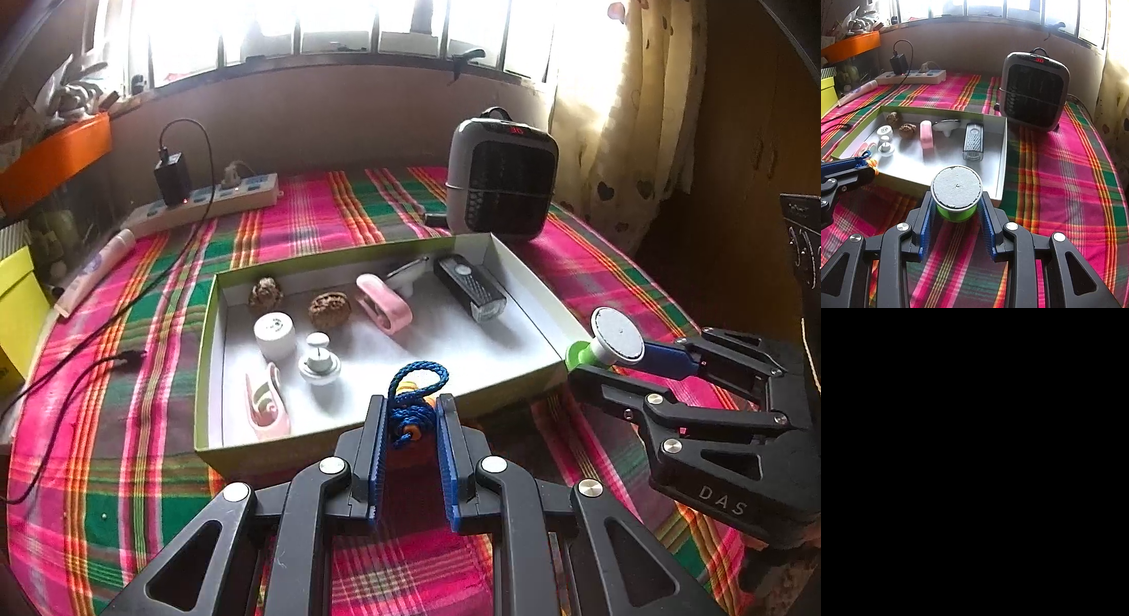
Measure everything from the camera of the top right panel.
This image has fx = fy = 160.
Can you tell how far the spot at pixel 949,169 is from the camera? Approximately 108 millimetres.
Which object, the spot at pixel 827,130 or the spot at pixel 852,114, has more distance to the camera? The spot at pixel 852,114 is further.
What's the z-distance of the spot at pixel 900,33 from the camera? Close to 460 millimetres.
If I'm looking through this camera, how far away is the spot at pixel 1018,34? It's about 426 millimetres away.
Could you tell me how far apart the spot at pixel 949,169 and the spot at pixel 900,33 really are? 668 millimetres or so.
